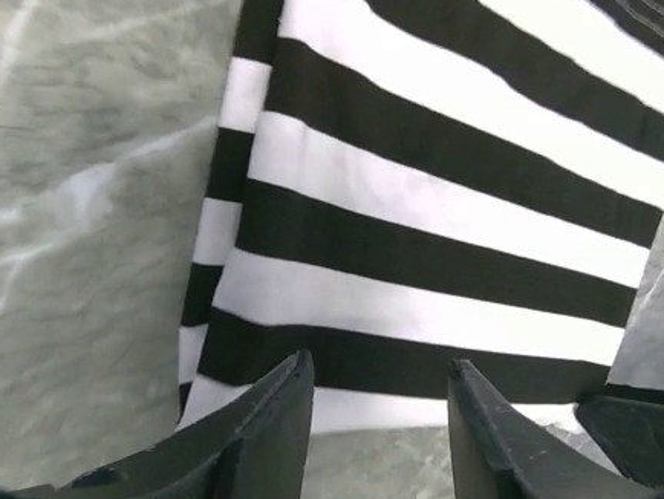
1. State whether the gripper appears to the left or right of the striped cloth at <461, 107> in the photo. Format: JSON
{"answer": "left"}
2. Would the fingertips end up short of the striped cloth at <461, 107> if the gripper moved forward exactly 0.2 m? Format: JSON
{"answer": false}
